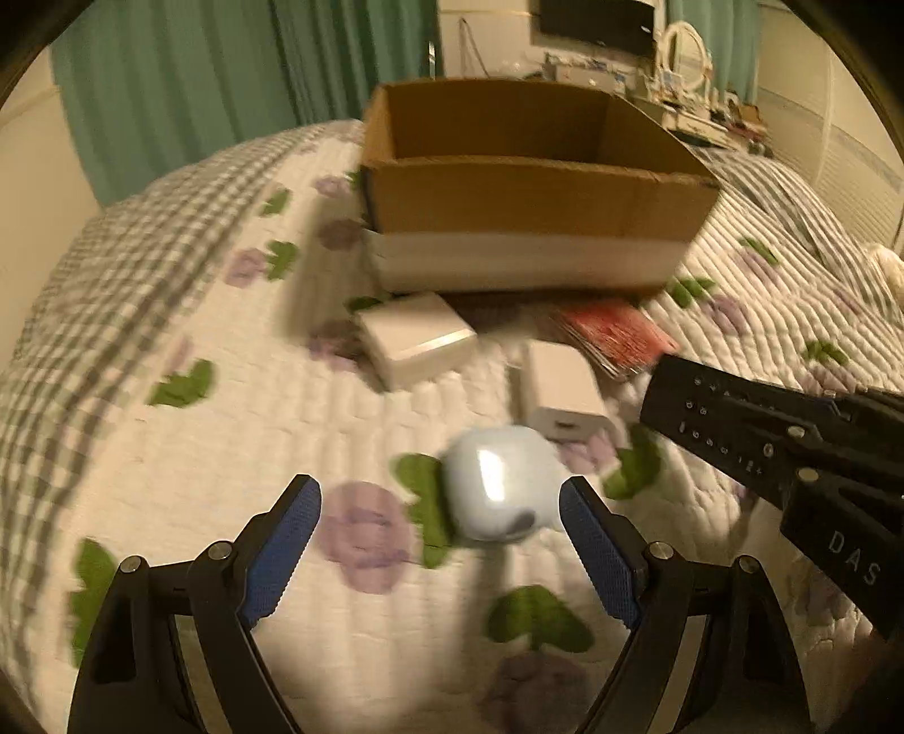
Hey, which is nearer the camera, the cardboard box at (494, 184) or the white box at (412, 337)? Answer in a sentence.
Between the white box at (412, 337) and the cardboard box at (494, 184), the nearer to the camera turns out to be the cardboard box.
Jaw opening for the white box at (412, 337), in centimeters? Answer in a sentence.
The true width of the white box at (412, 337) is 5.4 centimetres.
